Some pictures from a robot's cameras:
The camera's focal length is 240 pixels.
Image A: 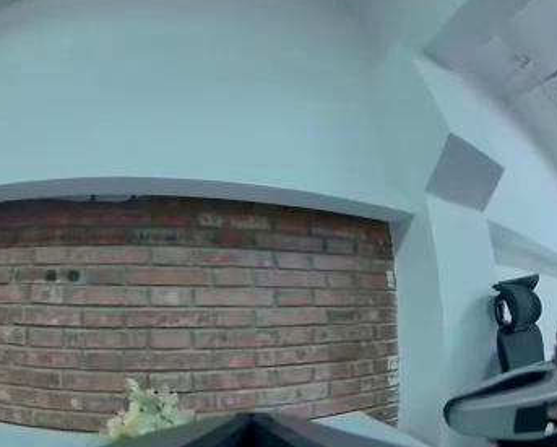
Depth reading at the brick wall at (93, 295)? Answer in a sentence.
The depth of the brick wall at (93, 295) is 21.0 inches.

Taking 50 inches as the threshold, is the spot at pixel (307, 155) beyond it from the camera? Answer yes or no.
No

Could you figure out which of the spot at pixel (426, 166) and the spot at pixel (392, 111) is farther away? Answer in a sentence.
Of the pair the spot at pixel (426, 166) and the spot at pixel (392, 111), the one farther out is the spot at pixel (392, 111).

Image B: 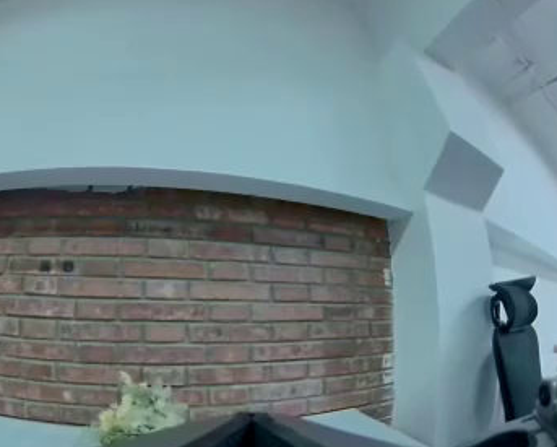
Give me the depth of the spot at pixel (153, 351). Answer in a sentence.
The spot at pixel (153, 351) appears at a camera distance of 20.5 inches.

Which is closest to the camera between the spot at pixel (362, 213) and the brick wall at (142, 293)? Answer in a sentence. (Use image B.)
Of the spot at pixel (362, 213) and the brick wall at (142, 293), nearest the camera position is the brick wall at (142, 293).

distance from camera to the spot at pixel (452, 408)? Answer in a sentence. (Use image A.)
The spot at pixel (452, 408) is at a depth of 5.3 inches.

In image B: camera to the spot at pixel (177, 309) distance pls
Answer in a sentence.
The distance from the camera to the spot at pixel (177, 309) is 23.0 inches.

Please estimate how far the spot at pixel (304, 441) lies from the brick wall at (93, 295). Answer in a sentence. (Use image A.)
The spot at pixel (304, 441) and the brick wall at (93, 295) are 27.8 inches apart.

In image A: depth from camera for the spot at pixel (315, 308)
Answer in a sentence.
The camera is separated from the spot at pixel (315, 308) by 28.4 inches.

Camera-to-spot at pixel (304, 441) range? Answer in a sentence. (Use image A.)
The spot at pixel (304, 441) is at a depth of 2.1 inches.

